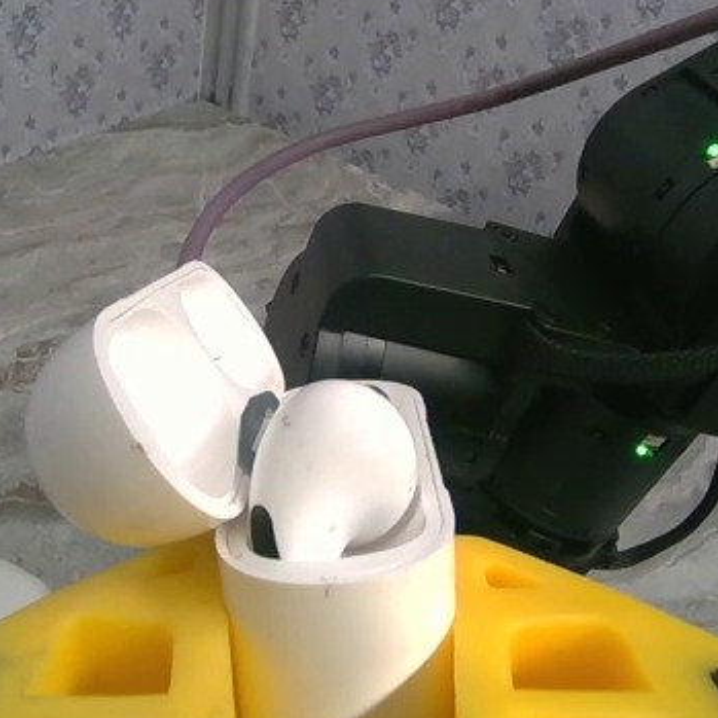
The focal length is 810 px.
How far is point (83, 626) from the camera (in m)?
0.068
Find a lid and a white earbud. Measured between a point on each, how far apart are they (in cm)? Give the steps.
Lid: at (138, 412), depth ≈ 6.4 cm
White earbud: at (334, 476), depth ≈ 7.0 cm
Gap in the image plane ≈ 1.7 cm
Depth gap = 7.0 - 6.4 = 0.6 cm
Total distance = √(gap in the image plane² + depth gap²) = √(1.7² + 0.6²) = 1.8 cm
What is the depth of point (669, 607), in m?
0.423
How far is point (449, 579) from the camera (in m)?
0.069
